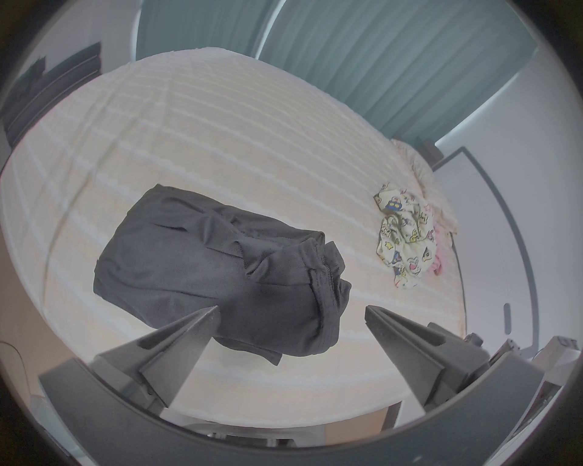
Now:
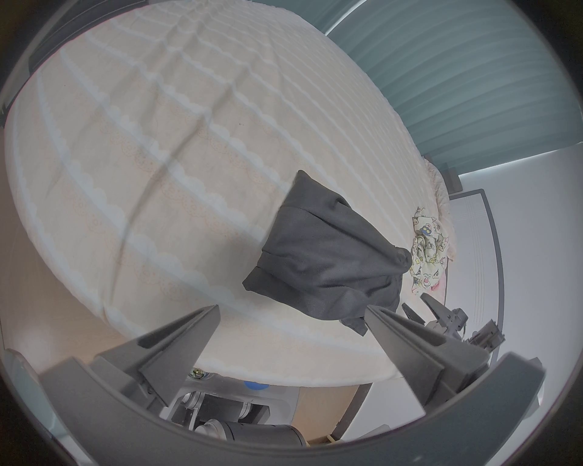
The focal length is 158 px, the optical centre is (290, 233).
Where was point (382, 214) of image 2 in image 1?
[304, 200]
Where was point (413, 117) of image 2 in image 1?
[366, 104]
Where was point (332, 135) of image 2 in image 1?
[217, 140]
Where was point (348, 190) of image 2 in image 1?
[234, 186]
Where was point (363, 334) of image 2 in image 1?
[279, 362]
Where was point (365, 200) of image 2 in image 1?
[268, 191]
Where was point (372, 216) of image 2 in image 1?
[283, 206]
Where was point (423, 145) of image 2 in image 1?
[387, 127]
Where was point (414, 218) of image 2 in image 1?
[376, 197]
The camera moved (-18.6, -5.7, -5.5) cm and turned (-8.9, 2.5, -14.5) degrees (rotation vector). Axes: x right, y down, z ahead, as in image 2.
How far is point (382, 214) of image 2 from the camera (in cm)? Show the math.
Match in image 1: (304, 200)
Lens distortion: too large to triangulate
Depth ≈ 34.7 cm
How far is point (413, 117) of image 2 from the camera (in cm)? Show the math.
Match in image 1: (366, 104)
Lens distortion: too large to triangulate
Depth ≈ 96.4 cm
